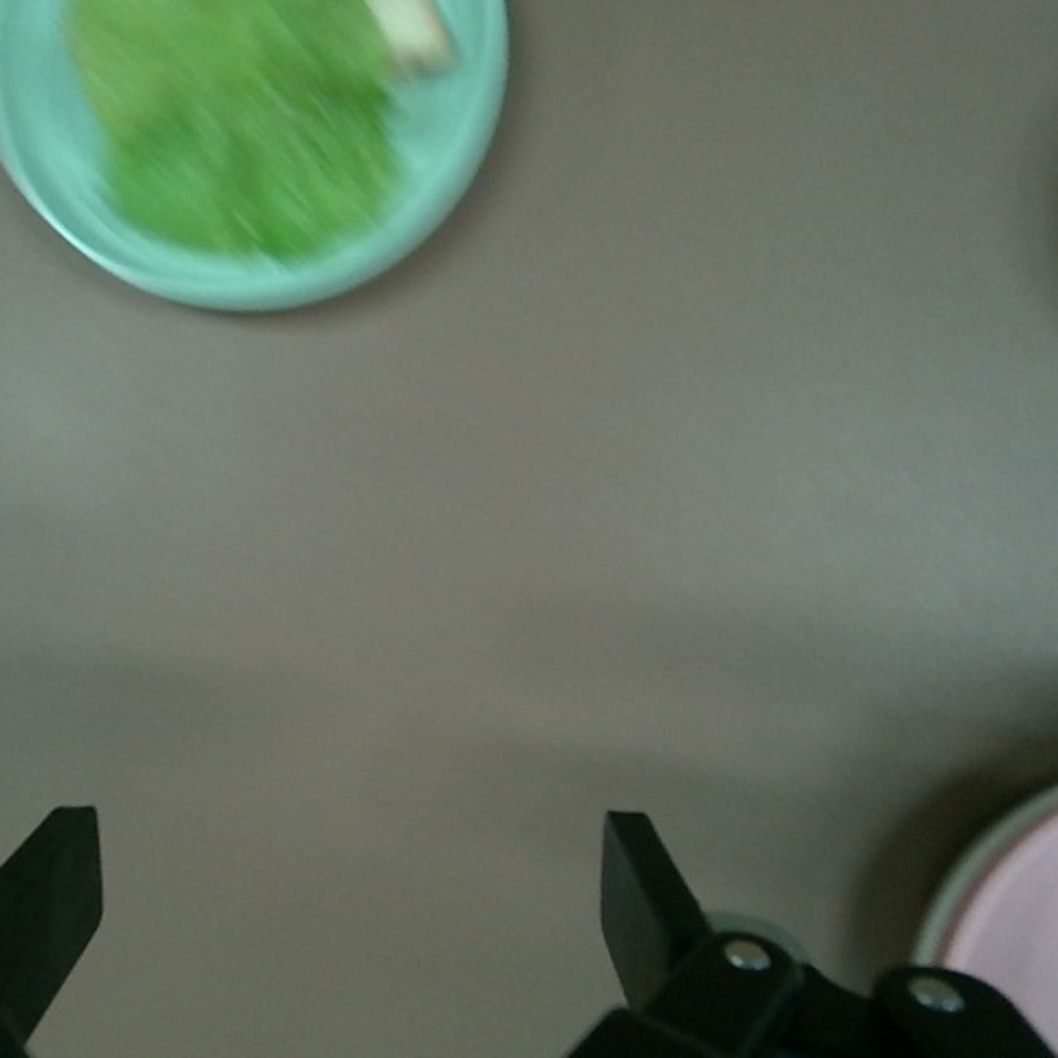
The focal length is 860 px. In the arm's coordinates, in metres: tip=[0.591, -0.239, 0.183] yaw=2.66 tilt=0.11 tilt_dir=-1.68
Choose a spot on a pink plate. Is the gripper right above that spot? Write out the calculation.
Pink plate: at (1034, 940)
Going straight down, the gripper lands at: (396, 702)
Gap right in the image ≈ 0.232 m
Gap up in the image ≈ -0.086 m
Image right, in the arm's axes = (cos(yaw), sin(yaw)) = (cos(2.66), sin(2.66)) = (-0.886, 0.463)
Image up, in the arm's axes = (-sin(yaw), cos(yaw)) = (-0.463, -0.886)
Move = gap right · image right + gap up · image up = 0.232 · (-0.886, 0.463) + (-0.086) · (-0.463, -0.886) = (-0.166, 0.184) m
Target = tip + move = (0.591, -0.239) + (-0.166, 0.184) = (0.425, -0.055) m
Distance to move = √((-0.166)² + 0.184²) = 0.248 m
Lined up (within 0.02 m)? 0.248 ≥ 0.02, so no
